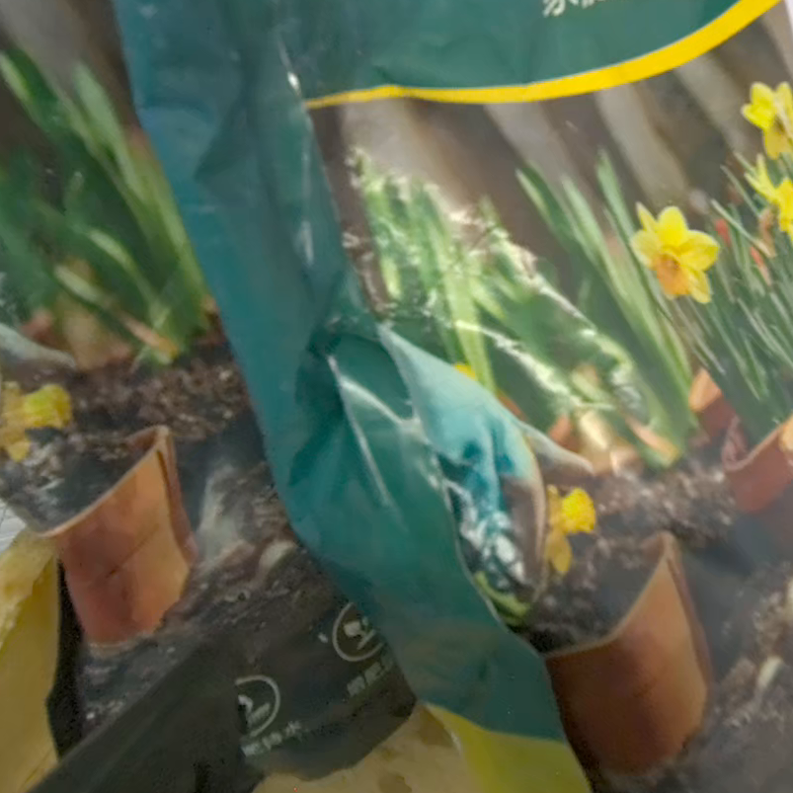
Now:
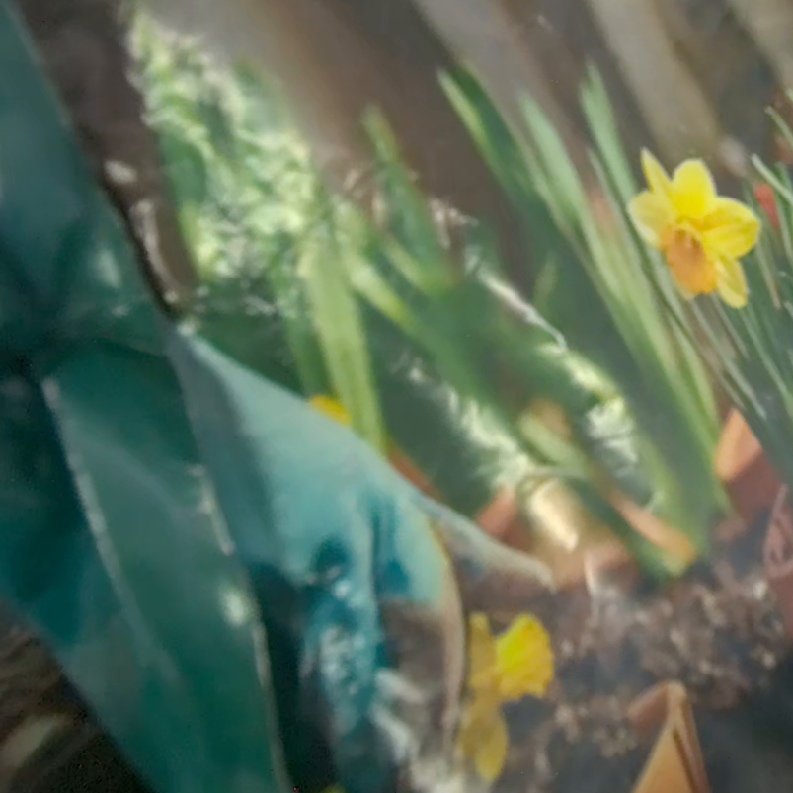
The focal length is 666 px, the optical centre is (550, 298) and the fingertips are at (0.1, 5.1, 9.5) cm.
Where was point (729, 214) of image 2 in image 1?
[697, 241]
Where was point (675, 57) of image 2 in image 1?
[657, 138]
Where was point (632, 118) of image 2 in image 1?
[630, 183]
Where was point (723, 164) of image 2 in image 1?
[692, 207]
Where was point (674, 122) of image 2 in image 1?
[657, 182]
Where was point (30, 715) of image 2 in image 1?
[276, 538]
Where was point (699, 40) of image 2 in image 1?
[672, 124]
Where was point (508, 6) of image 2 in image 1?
[550, 119]
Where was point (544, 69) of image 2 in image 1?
[574, 157]
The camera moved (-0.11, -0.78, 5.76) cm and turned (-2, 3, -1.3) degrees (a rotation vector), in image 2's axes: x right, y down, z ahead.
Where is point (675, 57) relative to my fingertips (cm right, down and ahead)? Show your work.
Same point in image 1: (657, 138)
Lens distortion: small
Without the rotation = (657, 138) rotated by (2, -3, 1.3) degrees = (626, 117)
Shift in y = 117 − 57 = 60 px
Pixels from centre = 117 − 298 = -181 px
Depth = (focal length × move down − pixels from centre × move ahead) ÷ shift = (666 × (-0.78) − (-181) × 5.76) ÷ 60 = (-519.48 − (-1042.56)) ÷ 60 = 523.08 ÷ 60 = 8.7 cm
Right of the camera ≈ 1.6 cm
Down from the camera ≈ -2.9 cm
From the fingertips = (right, down, depth) − fingertips = (1.6, -2.9, 8.7) − (0.1, 5.1, 9.5) = (1.5, -8.0, -0.8) cm
If I closed now, would that point be between the fingertips? no
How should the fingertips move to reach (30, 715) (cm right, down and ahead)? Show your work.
Same point in image 1: (276, 538)
Lens distortion: small
Without the rotation = (276, 538) rotated by (2, -3, 1.3) degrees = (233, 511)
Shift in y = 511 − 715 = -204 px
Pixels from centre = 511 − 298 = 213 px
Depth = (focal length × move down − pixels from centre × move ahead) ÷ shift = (666 × (-0.78) − 213 × 5.76) ÷ (-204) = (-519.48 − 1226.88) ÷ (-204) = -1746.36 ÷ (-204) = 8.6 cm
Right of the camera ≈ -6.7 cm
Down from the camera ≈ 5.0 cm
From the fingertips = (right, down, depth) − fingertips = (-6.7, 5.0, 8.6) − (0.1, 5.1, 9.5) = (-6.8, -0.1, -0.9) cm
If I closed now, would that point be between the fingertips? no
